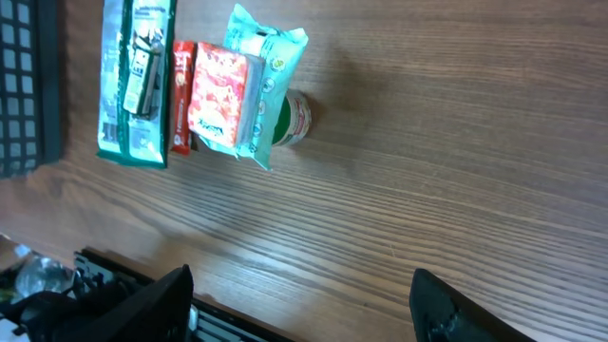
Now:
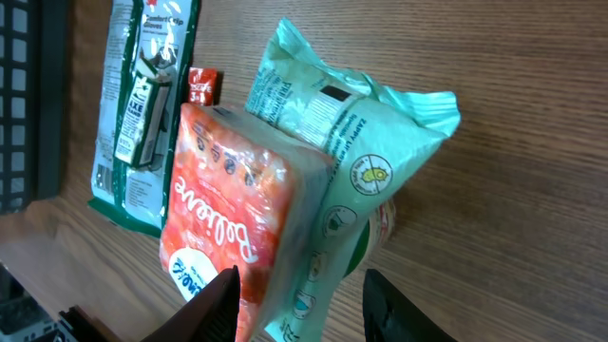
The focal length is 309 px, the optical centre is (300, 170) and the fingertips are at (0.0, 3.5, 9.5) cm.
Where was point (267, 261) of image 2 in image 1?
[240, 97]
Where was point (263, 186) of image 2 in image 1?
[237, 65]
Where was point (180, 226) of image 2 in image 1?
[199, 99]
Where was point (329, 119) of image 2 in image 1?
[259, 44]
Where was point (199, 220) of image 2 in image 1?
[209, 93]
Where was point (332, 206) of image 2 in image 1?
[264, 78]
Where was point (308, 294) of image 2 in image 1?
[259, 122]
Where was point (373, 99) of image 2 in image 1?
[277, 35]
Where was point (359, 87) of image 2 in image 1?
[272, 31]
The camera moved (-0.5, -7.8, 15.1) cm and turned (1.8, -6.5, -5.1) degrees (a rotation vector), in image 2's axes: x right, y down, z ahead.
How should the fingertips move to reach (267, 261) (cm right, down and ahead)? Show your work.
In image 1: (240, 97)
Lens distortion: small
Without the rotation = (240, 97) rotated by (-1.8, 6.5, 5.1) degrees = (282, 105)
Disparity in y = 105 - 261 = -156 px
Pixels from centre = 105 - 170 = -65 px
Depth = (focal length × move down - pixels from centre × move ahead) / disparity = (309 × (-7.8) - (-65) × 15.1) / (-156) = (-2410.2 - (-981.5)) / (-156) = -1428.7 / (-156) = 9.2 cm
Right of the camera = (x - centre x) × depth / focal length = (267 - 300) × 9.2 / 309 = -1.0 cm
Down from the camera = (y - centre y) × depth / focal length = (261 - 170) × 9.2 / 309 = 2.7 cm
Offset = (right, down, depth) - fingertips = (-1.0, 2.7, 9.2) - (0.0, 3.5, 9.5) = (-1.0, -0.8, -0.3) cm
Between the fingers? yes
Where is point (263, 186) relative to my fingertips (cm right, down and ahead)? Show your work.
In image 1: (237, 65)
Lens distortion: small
Without the rotation = (237, 65) rotated by (-1.8, 6.5, 5.1) degrees = (282, 74)
Disparity in y = 74 - 186 = -112 px
Pixels from centre = 74 - 170 = -96 px
Depth = (focal length × move down - pixels from centre × move ahead) / disparity = (309 × (-7.8) - (-96) × 15.1) / (-112) = (-2410.2 - (-1449.6)) / (-112) = -960.6 / (-112) = 8.6 cm
Right of the camera = (x - centre x) × depth / focal length = (263 - 300) × 8.6 / 309 = -1.0 cm
Down from the camera = (y - centre y) × depth / focal length = (186 - 170) × 8.6 / 309 = 0.4 cm
Offset = (right, down, depth) - fingertips = (-1.0, 0.4, 8.6) - (0.0, 3.5, 9.5) = (-1.0, -3.1, -0.9) cm
Between the fingers? no
